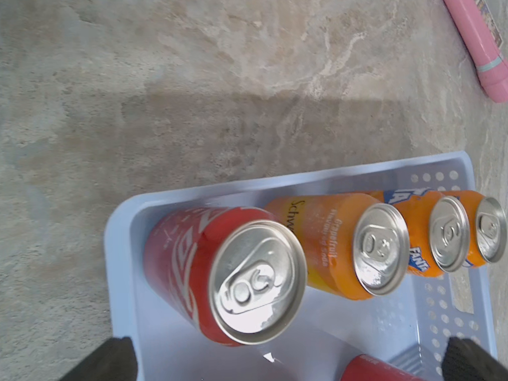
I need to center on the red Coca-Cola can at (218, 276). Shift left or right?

My answer: left.

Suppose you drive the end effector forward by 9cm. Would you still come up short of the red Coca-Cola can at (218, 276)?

no

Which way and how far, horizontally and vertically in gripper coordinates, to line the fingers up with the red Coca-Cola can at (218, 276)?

It's 3.2cm to the left and 2.2cm down.

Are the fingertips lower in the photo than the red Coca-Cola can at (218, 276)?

Yes.

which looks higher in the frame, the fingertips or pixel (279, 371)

The fingertips are higher in the frame.

